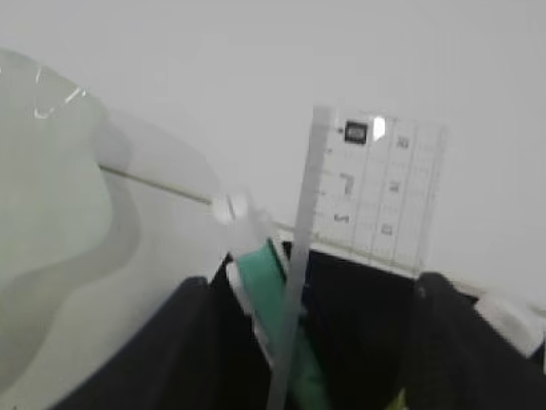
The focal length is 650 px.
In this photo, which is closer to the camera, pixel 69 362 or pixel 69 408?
pixel 69 408

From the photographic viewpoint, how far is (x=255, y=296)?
0.153m

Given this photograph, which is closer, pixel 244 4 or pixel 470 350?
pixel 470 350

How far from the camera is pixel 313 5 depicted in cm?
45.0

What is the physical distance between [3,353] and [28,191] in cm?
7.5

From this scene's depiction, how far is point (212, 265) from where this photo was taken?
0.949ft

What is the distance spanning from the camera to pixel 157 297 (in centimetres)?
27.8

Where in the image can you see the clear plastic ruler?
[369,189]

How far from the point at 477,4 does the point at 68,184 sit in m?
0.315

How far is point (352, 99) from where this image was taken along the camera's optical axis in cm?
37.3

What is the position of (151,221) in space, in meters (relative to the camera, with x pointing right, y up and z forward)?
(-0.056, -0.007, 0.309)

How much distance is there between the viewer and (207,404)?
0.111 m

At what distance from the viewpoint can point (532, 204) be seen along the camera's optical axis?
12.16 inches

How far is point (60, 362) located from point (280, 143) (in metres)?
0.152

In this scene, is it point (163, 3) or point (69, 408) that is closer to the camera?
point (69, 408)

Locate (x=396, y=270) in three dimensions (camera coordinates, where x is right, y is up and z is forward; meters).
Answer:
(0.028, -0.015, 0.146)

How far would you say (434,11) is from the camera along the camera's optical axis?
1.447ft

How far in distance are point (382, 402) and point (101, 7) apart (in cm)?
37.6
